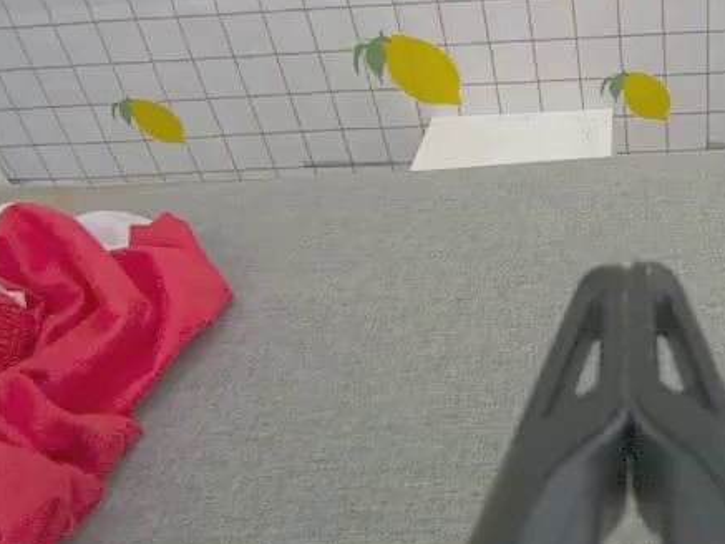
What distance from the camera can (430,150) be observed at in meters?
0.917

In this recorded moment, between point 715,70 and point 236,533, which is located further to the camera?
point 715,70

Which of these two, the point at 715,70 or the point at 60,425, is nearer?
the point at 60,425

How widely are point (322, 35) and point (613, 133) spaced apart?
13.39 inches

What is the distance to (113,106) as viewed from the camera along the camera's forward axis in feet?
3.509

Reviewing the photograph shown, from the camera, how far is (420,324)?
33.4 cm

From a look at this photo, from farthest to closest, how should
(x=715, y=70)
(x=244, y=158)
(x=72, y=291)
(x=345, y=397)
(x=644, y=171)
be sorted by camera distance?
(x=244, y=158) > (x=715, y=70) > (x=644, y=171) > (x=72, y=291) > (x=345, y=397)

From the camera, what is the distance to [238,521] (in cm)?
28.2

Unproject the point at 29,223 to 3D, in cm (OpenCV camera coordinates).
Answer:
(-12.6, -2.0, 36.5)

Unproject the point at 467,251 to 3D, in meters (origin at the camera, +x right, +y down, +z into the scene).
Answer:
(0.047, -0.010, 0.371)

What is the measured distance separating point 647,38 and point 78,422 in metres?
0.727

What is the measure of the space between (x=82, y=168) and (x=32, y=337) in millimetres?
831

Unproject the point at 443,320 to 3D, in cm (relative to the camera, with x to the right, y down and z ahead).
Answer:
(3.2, 1.9, 33.2)

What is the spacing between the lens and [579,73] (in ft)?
2.880

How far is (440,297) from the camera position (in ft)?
1.133

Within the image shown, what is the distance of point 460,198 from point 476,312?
99mm

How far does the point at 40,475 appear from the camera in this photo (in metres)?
0.272

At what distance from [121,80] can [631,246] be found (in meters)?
0.830

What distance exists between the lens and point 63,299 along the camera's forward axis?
35.9 centimetres

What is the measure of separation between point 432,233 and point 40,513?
19.6 cm

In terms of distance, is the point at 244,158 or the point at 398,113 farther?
the point at 244,158

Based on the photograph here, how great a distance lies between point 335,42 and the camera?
0.938 meters

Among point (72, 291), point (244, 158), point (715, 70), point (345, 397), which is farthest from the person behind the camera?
point (244, 158)
